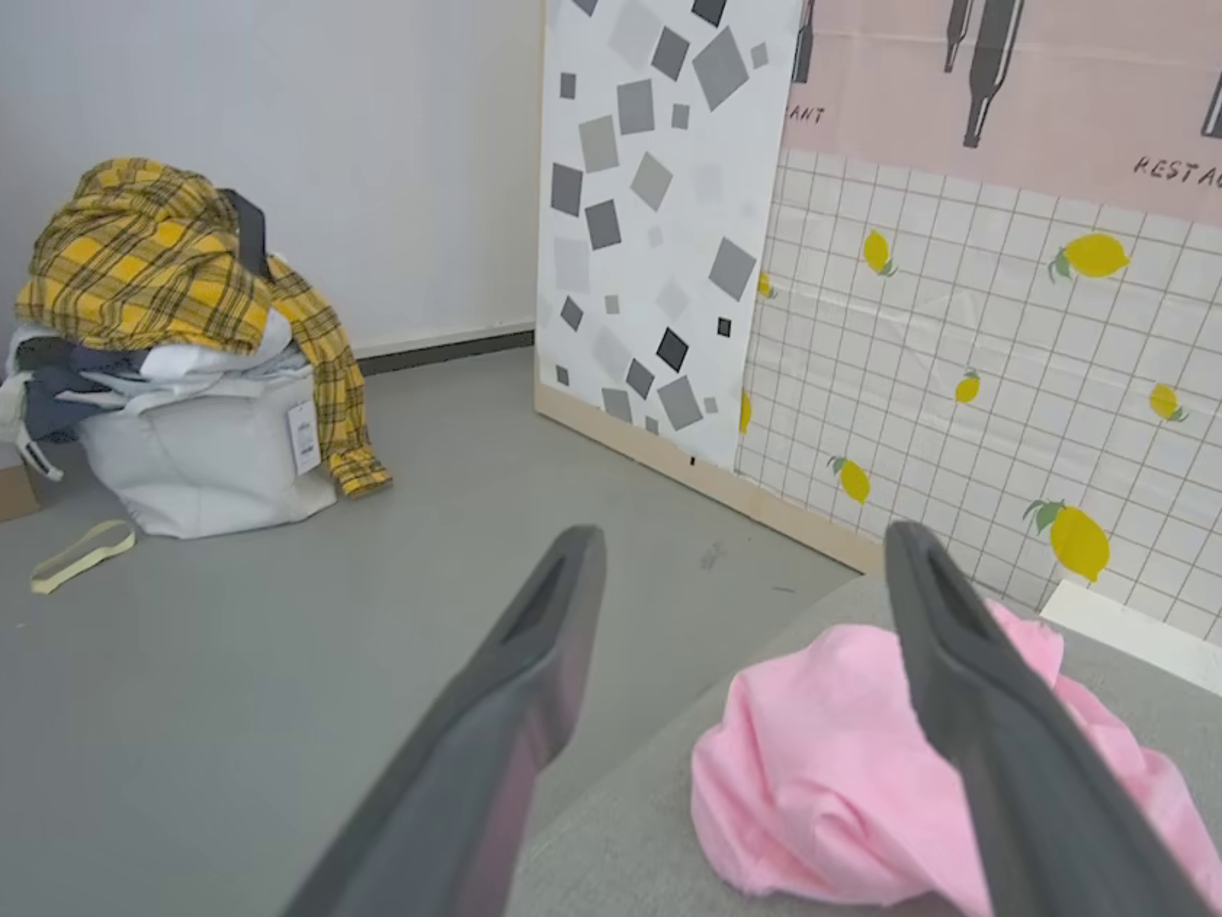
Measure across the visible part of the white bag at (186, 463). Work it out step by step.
Physical size ≈ 31.6 cm
Edges: (101, 480), (315, 438)
Size in pixels = √((315 - 101)² + (480 - 438)²) = 218 px
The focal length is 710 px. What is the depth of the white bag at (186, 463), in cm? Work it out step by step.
Depth = focal length · physical size / size in pixels = 710 · 31.6 / 218 = 102.9 cm
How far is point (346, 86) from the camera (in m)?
1.401
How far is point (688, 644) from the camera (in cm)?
101.0
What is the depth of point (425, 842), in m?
0.063
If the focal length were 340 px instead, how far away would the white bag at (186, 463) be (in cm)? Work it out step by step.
Depth = focal length · physical size / size in pixels = 340 · 31.6 / 218 = 49.3 cm
